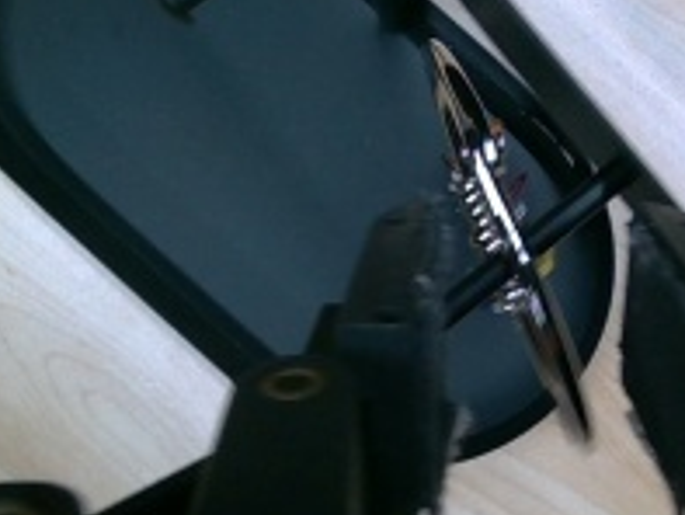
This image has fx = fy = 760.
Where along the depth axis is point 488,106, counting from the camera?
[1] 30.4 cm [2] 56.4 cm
1

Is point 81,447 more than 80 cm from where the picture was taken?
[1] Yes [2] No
2

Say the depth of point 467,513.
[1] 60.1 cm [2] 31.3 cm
2

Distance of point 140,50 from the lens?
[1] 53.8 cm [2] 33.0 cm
2

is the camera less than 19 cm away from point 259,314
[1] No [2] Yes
1

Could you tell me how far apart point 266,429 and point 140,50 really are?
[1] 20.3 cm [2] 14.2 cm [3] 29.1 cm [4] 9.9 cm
3

